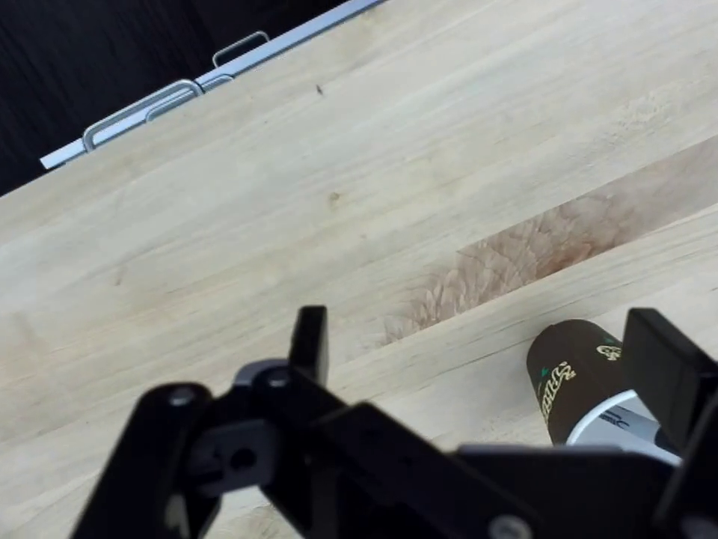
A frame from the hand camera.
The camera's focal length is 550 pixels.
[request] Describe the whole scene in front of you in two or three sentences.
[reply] A light wooden surface with visible grain and one darker strip fills most of the view, with a dark area and a metal rail with wire loops along its edge at the top left. Black gripper parts cover much of the bottom of the picture. A dark brown paper cup with pale lettering lies on its side at the lower right, with its white rim partly hidden by the gripper.
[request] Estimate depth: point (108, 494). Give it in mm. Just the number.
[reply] 84
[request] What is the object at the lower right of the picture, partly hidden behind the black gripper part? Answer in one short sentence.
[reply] It is a dark brown paper cup with pale lettering.
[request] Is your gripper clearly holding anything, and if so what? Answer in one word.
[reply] Unclear
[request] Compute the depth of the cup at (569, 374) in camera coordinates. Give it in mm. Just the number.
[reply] 309
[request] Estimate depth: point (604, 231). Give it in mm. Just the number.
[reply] 349
